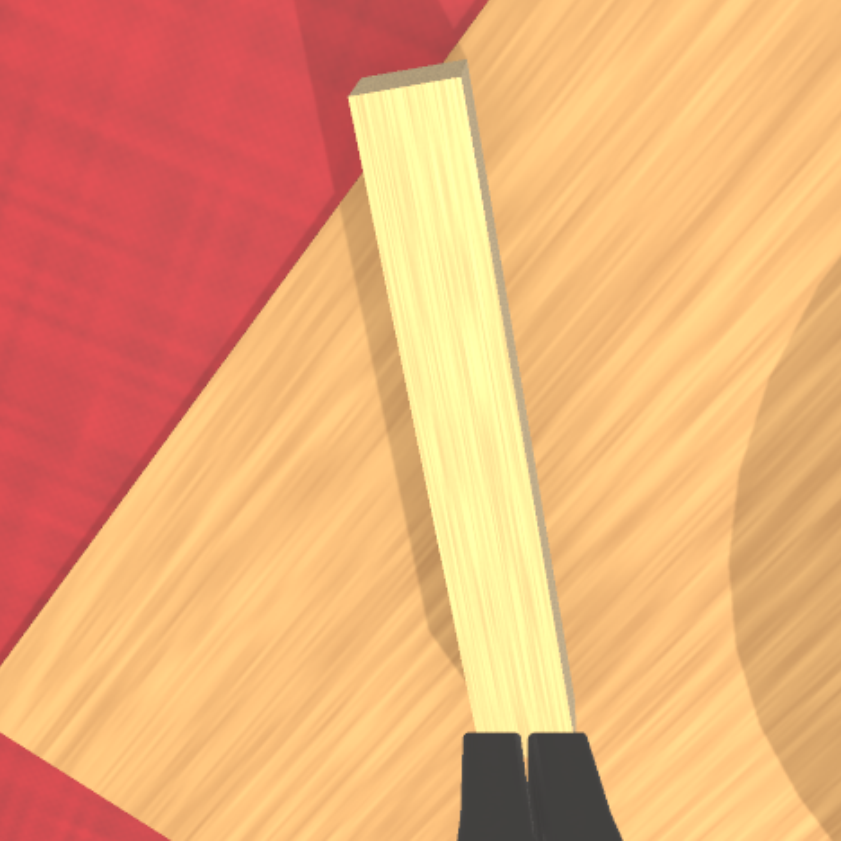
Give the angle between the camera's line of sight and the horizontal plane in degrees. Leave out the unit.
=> 66
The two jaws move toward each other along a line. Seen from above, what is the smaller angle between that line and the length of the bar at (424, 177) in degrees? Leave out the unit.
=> 80
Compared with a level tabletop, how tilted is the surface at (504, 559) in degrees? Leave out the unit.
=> 0
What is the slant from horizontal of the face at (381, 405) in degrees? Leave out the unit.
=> 0
